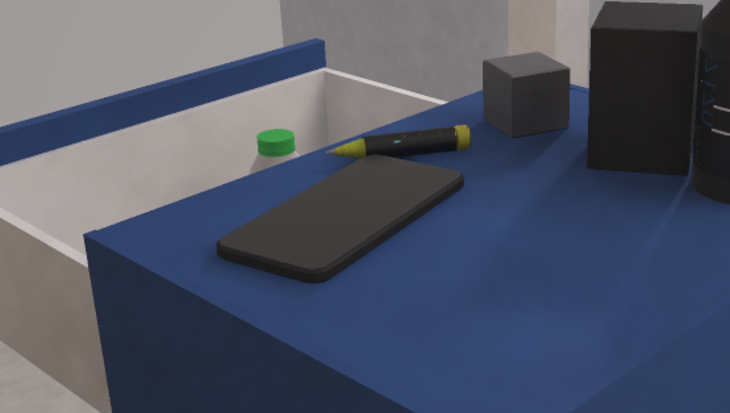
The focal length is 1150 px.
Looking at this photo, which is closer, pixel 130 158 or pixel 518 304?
pixel 518 304

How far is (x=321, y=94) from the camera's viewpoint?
1.061 meters

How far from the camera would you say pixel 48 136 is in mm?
891

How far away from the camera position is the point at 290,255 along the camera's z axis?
0.606 metres

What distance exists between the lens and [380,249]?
24.67 inches

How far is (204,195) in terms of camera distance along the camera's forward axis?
70.8 cm

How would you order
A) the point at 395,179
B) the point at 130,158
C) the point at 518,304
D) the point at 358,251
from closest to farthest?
the point at 518,304 → the point at 358,251 → the point at 395,179 → the point at 130,158

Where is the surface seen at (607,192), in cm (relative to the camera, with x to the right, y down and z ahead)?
(14.5, -0.8, 68.1)

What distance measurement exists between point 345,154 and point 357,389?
0.852 feet

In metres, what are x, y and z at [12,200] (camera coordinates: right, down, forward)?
(-0.264, -0.005, 0.877)

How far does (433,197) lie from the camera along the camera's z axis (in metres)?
0.669

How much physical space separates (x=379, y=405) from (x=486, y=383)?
0.047 meters

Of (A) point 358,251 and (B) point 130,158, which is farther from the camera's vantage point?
(B) point 130,158

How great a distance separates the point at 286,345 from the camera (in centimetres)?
54.0

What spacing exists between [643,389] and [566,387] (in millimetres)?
45

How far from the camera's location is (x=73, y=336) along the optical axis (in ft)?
2.478

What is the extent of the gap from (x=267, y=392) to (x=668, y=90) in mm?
302
